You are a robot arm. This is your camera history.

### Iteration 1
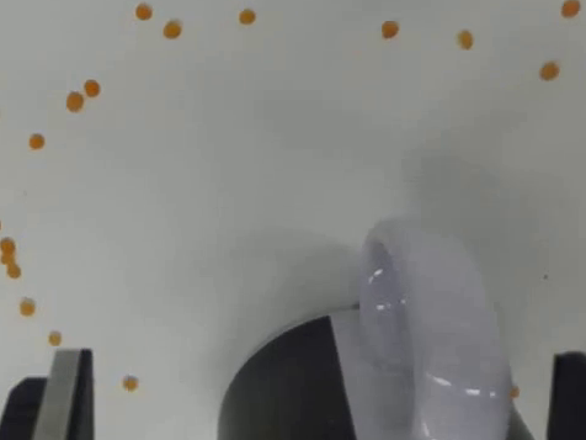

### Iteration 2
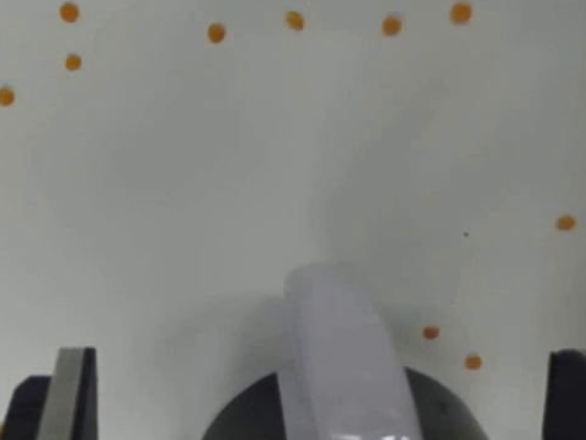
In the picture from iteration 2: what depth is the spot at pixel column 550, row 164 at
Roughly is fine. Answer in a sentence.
It's about 0.22 m away.
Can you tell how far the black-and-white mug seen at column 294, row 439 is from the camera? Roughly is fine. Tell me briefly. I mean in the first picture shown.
Approximately 0.19 m.
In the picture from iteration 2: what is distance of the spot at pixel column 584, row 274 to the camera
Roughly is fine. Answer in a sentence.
It's about 0.23 m away.
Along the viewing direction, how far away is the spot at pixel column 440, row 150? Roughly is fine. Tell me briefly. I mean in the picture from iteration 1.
Looks like 0.23 m.
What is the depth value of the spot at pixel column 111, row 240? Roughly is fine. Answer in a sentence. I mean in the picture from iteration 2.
Its depth is about 0.22 m.
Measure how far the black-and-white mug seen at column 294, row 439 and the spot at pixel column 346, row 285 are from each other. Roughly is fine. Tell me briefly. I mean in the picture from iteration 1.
Looks like 0.06 m.
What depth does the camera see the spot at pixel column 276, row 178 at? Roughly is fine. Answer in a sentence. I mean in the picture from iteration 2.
It's about 0.22 m away.
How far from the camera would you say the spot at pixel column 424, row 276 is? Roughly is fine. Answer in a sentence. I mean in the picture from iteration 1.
It's 0.17 m away.
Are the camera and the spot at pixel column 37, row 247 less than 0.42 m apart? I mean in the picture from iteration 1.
Yes.
